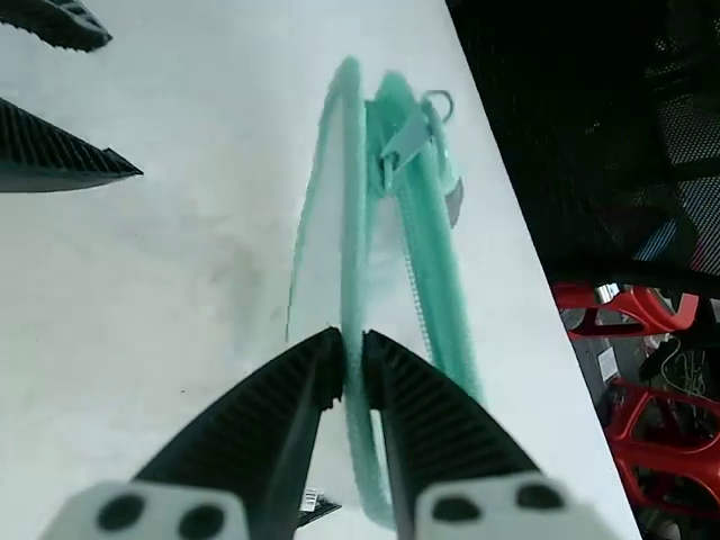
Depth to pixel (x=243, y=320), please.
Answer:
~343 millimeters
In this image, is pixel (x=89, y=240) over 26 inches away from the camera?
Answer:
no
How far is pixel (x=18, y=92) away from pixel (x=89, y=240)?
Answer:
~86 millimeters
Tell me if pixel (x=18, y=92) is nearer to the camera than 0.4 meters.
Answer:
yes
